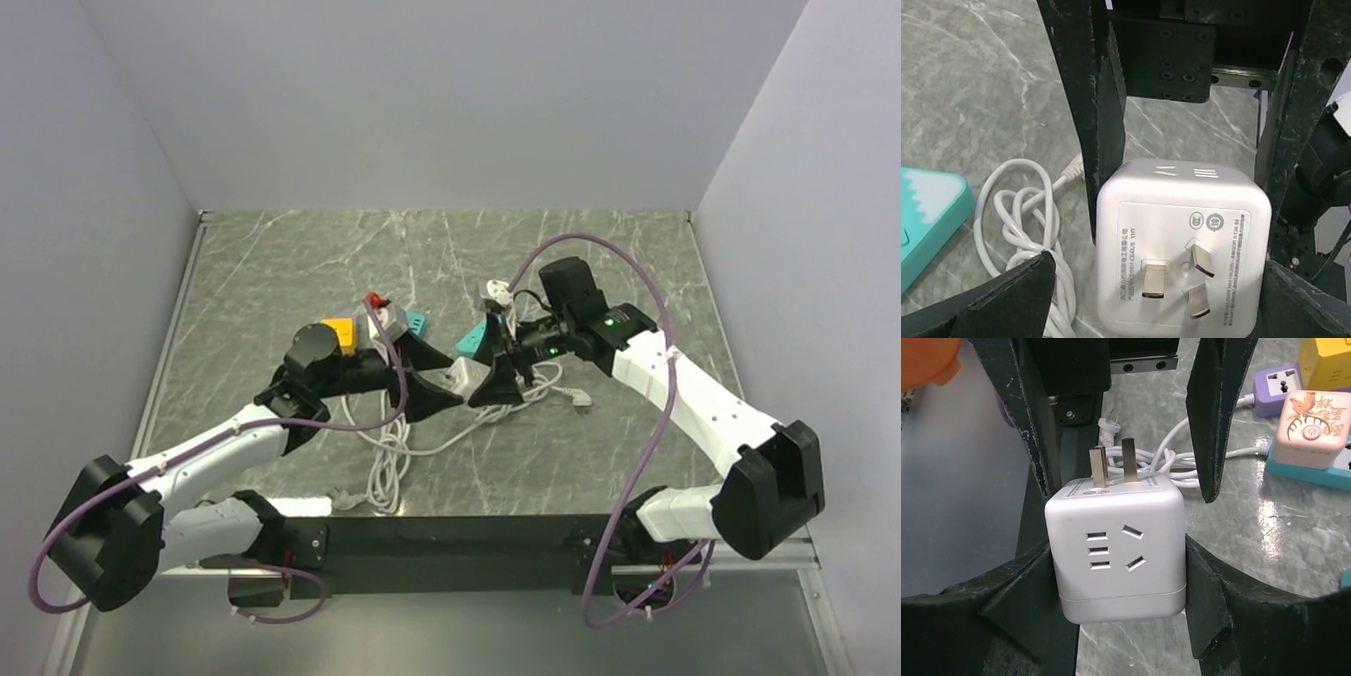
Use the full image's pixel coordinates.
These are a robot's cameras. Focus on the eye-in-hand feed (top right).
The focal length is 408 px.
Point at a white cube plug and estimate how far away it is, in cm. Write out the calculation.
Location: (1183, 215)
Edges: (1097, 243), (1265, 256)
Span in pixels = sqrt((1265 - 1097)**2 + (256 - 243)**2) = 169 px
True span ~ 5.5 cm
Distance = focal length * true span / span in pixels = 408 * 5.5 / 169 = 13.3 cm
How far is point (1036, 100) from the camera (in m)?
0.503
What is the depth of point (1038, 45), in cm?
57.4
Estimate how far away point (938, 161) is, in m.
0.401
